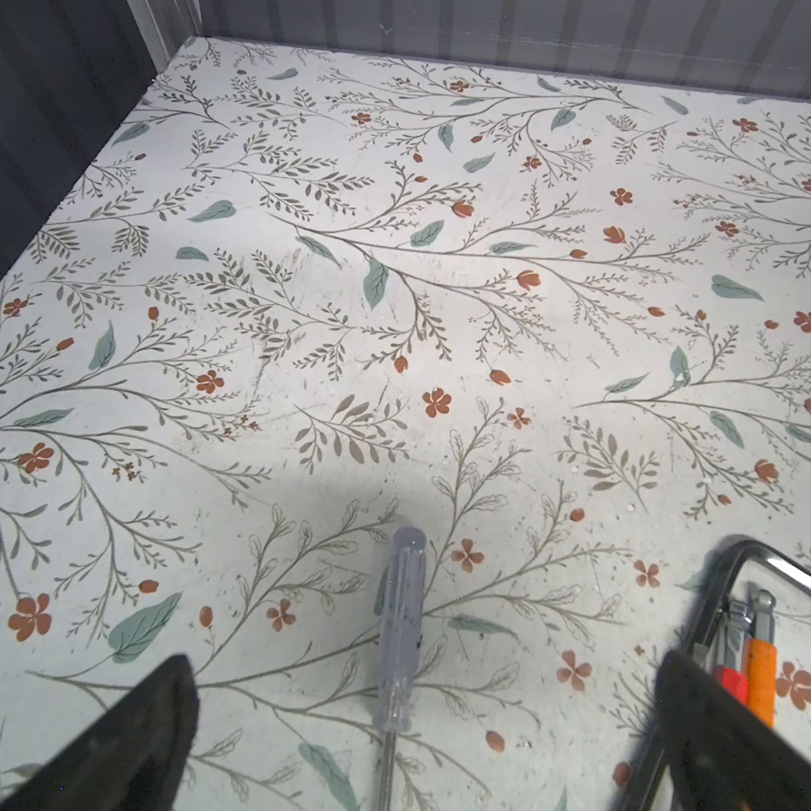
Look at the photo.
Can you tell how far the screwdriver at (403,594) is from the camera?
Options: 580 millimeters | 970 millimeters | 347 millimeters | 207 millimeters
207 millimeters
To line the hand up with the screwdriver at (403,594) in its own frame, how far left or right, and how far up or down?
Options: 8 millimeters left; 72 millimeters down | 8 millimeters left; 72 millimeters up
8 millimeters left; 72 millimeters down
